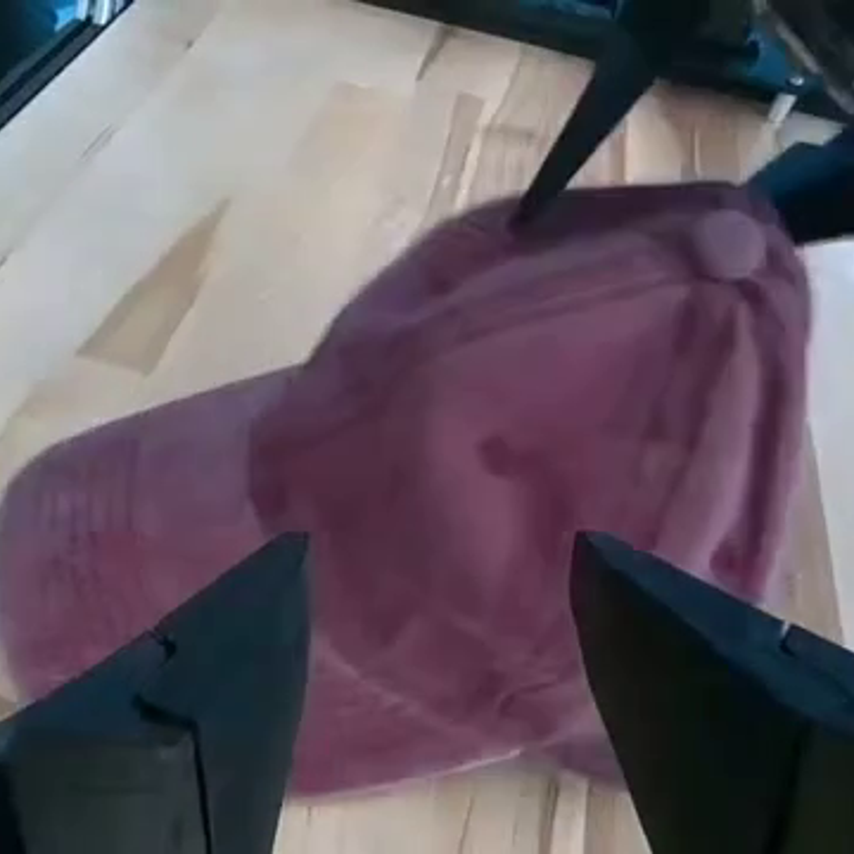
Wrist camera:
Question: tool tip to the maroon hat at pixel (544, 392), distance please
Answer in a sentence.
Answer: The maroon hat at pixel (544, 392) lies roughly 8.0 cm from the fingertips.

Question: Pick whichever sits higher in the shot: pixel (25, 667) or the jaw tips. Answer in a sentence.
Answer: The jaw tips are higher in the shot.

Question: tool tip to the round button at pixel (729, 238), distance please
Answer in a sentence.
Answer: The round button at pixel (729, 238) lies roughly 11.3 cm from the fingertips.

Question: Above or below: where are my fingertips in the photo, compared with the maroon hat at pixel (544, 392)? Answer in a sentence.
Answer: In the photo, the fingertips are below the maroon hat at pixel (544, 392).

